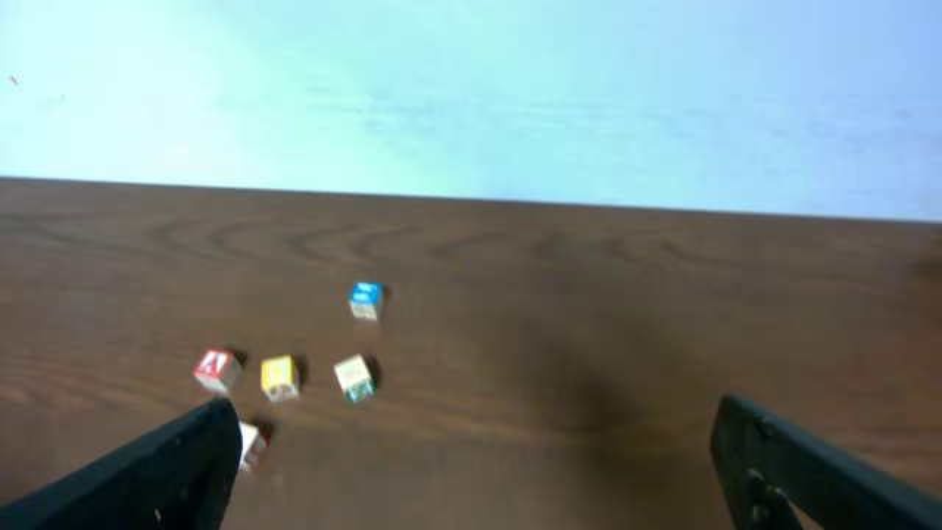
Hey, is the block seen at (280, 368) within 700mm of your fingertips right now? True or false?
true
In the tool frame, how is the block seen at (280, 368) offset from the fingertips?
195mm to the left, 232mm down, 328mm forward
